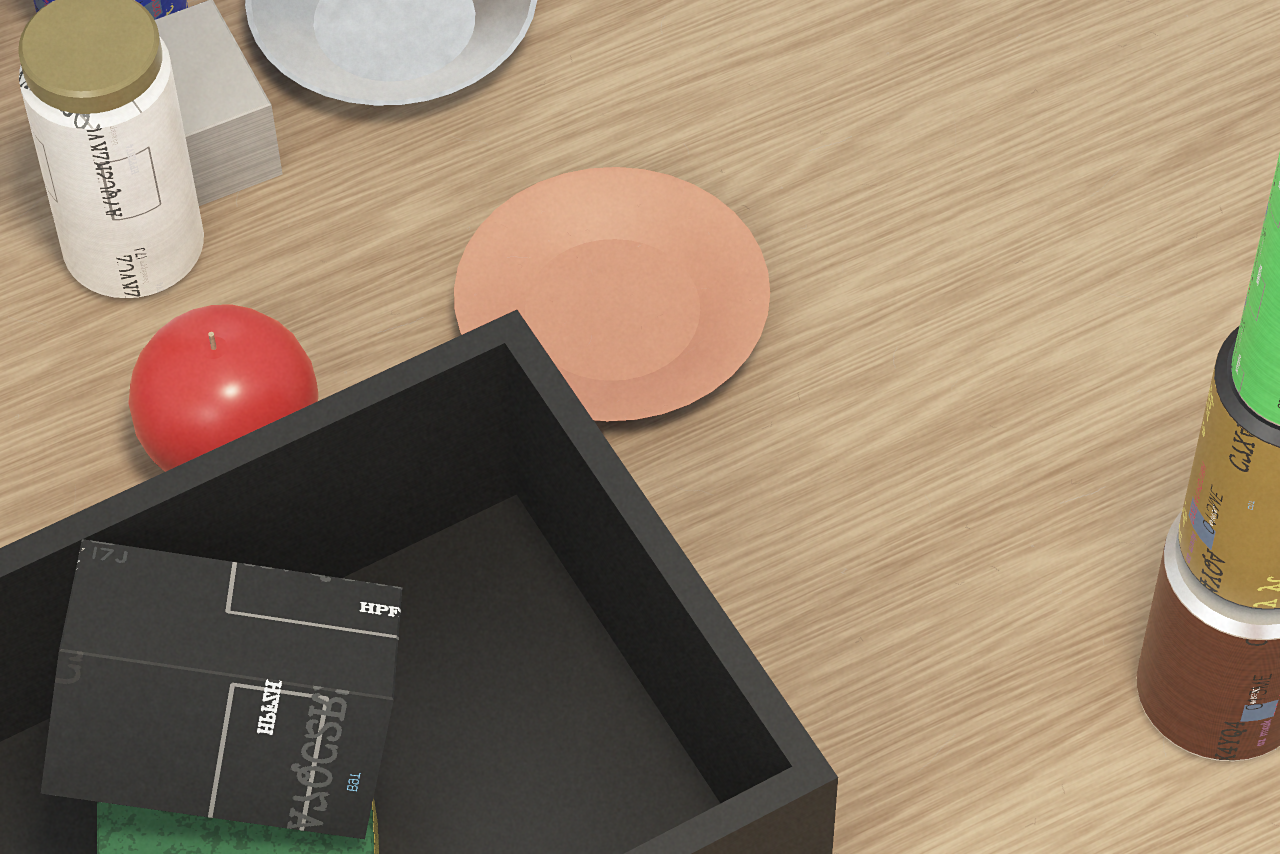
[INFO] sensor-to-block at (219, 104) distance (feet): 5.2
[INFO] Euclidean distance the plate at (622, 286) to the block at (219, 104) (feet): 0.7
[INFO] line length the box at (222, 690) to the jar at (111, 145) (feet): 1.0
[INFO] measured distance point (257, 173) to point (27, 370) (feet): 0.5
